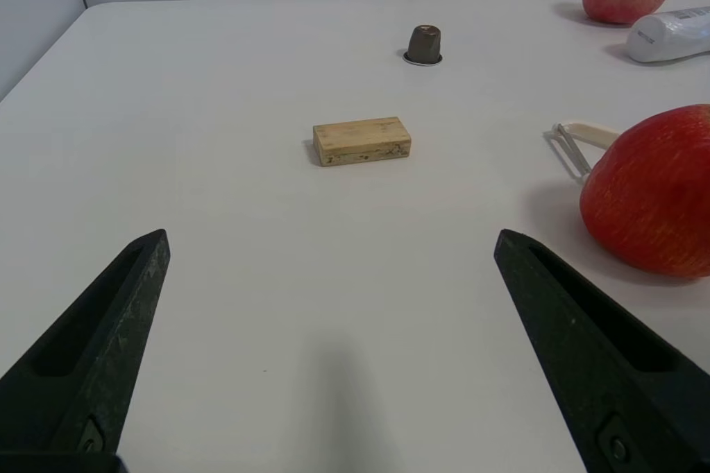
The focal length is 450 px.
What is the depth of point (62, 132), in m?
0.333
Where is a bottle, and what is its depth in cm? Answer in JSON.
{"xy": [679, 33], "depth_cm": 37.2}
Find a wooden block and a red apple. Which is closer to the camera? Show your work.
Wooden block: pixel (361, 141), depth ≈ 28.9 cm
Red apple: pixel (661, 191), depth ≈ 19.5 cm
Compare the depths: 19.5 < 28.9
Closer: red apple
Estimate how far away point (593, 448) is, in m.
0.083
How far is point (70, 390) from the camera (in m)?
0.071
